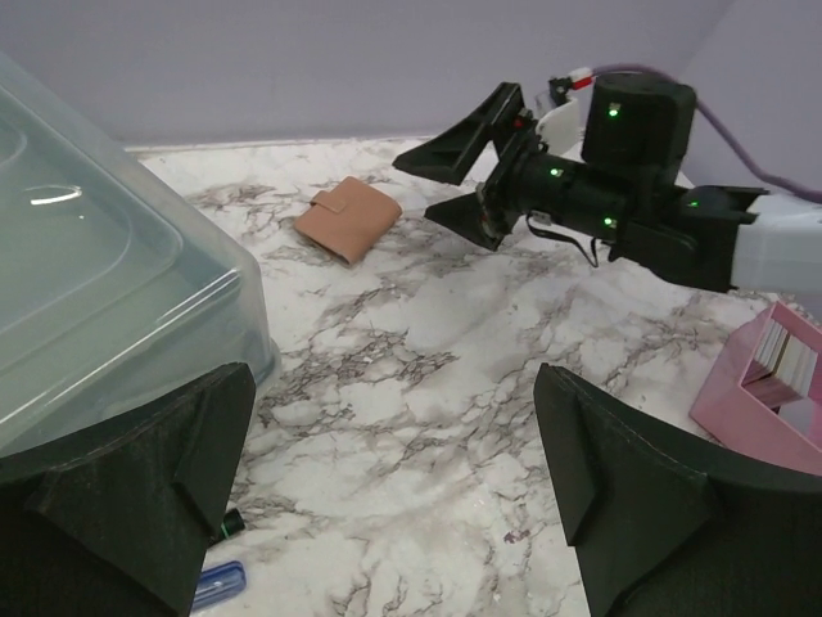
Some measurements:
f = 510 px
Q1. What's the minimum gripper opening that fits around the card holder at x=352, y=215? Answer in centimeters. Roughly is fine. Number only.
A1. 8

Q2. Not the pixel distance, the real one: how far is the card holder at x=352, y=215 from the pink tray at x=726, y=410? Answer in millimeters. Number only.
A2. 434

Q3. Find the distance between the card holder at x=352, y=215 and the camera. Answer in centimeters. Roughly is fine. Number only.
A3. 55

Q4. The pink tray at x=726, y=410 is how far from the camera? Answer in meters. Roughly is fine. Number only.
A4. 0.50

